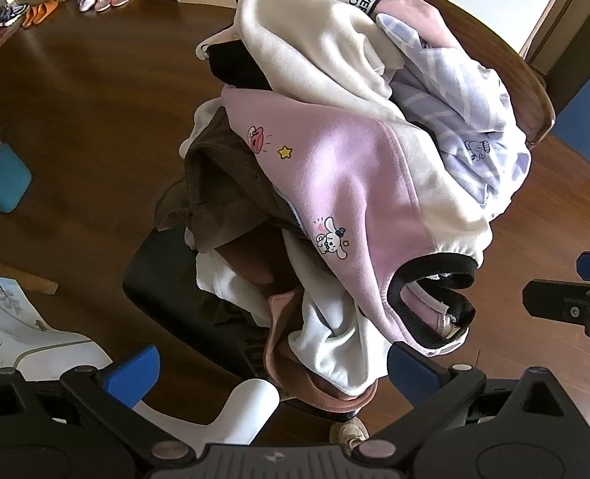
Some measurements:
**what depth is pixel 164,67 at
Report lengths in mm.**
Its depth is about 1198 mm.

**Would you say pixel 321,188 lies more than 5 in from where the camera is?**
Yes

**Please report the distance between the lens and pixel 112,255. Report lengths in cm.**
Estimated at 95.9 cm.

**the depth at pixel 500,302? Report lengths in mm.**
Around 996 mm.

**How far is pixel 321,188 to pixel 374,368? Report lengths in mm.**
I get 227 mm.

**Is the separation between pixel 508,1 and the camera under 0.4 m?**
No

